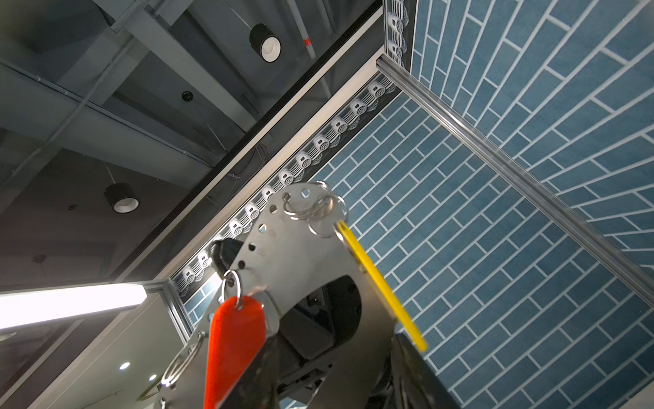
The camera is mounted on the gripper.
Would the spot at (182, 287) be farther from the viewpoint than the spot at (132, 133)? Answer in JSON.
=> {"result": false}
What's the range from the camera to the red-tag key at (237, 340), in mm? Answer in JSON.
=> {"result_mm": 90}
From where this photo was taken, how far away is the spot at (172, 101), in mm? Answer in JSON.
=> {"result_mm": 2026}
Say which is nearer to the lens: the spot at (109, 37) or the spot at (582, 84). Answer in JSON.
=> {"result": "spot at (582, 84)"}
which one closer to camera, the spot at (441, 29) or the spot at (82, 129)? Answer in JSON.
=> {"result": "spot at (441, 29)"}
